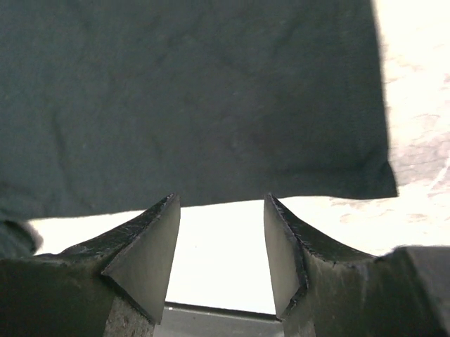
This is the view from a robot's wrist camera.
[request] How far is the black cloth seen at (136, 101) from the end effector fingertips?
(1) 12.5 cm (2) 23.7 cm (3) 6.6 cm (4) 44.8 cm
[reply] 1
